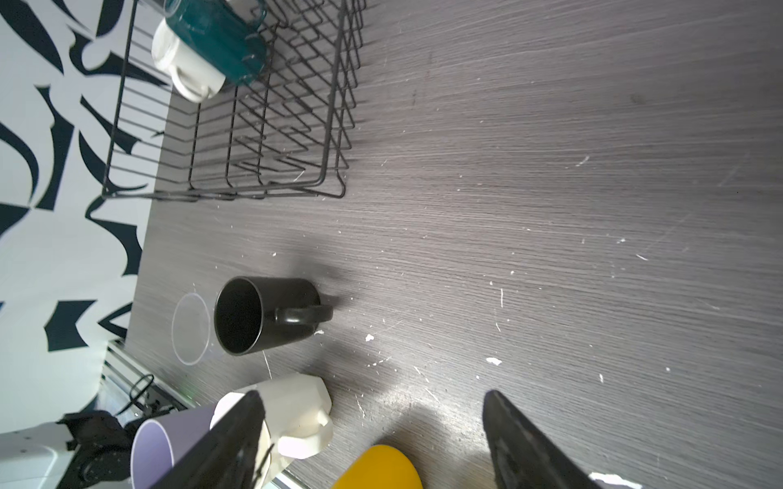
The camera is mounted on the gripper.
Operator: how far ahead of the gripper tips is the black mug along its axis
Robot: Roughly 166 millimetres ahead of the tips.
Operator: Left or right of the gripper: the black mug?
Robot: It's left for the black mug.
